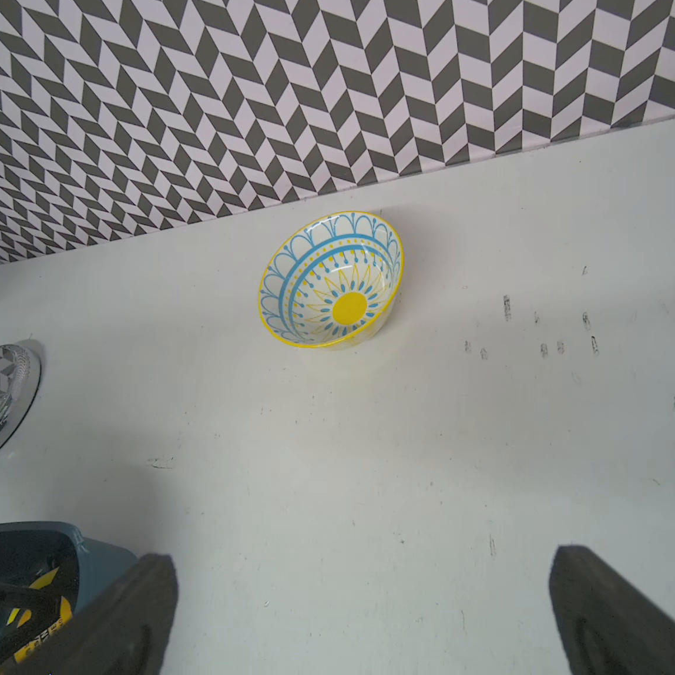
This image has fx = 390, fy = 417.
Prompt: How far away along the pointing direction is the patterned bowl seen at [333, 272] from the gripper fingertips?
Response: 28.0 cm ahead.

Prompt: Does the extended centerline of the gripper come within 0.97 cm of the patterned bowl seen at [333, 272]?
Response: nope

